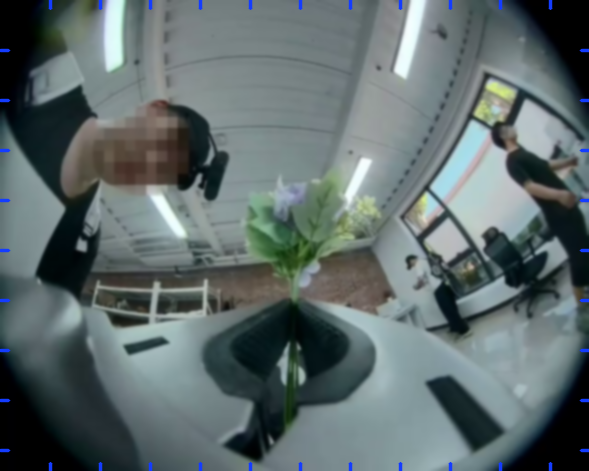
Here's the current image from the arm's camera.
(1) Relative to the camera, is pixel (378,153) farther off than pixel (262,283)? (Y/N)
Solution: N
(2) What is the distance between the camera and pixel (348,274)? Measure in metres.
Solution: 3.05 meters
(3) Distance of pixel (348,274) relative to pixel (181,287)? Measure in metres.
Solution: 3.74 meters
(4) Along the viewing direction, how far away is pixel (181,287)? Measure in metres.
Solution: 2.34 meters
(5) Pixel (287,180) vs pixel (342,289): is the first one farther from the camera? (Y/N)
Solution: N
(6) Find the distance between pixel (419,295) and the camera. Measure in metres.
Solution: 2.20 meters
